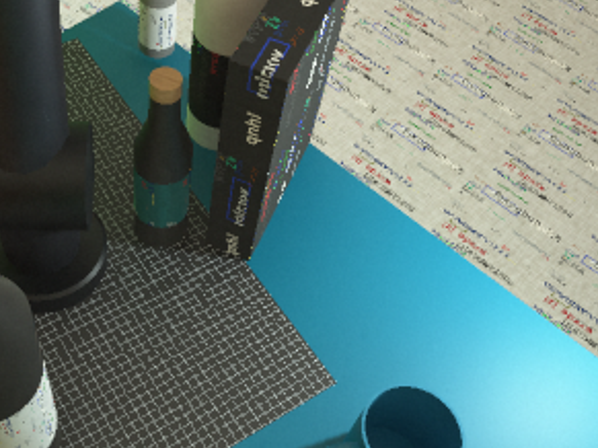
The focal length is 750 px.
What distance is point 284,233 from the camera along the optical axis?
0.878 metres

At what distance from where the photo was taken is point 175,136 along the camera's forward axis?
711 millimetres

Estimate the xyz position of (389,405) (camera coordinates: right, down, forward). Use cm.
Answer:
(8.2, 16.8, 71.1)

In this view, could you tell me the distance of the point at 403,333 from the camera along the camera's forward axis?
0.828 meters

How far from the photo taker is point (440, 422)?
2.268ft

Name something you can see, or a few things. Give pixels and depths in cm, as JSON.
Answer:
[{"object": "mug", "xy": [401, 444], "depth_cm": 75.1}, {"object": "box", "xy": [276, 91], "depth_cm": 63.7}, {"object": "bottle", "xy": [157, 7], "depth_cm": 94.0}]

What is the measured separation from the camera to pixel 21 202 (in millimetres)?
638

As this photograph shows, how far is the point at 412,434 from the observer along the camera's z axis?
2.435 feet

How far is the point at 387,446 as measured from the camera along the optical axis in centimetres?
74.7

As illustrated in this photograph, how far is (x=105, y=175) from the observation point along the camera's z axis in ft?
2.890
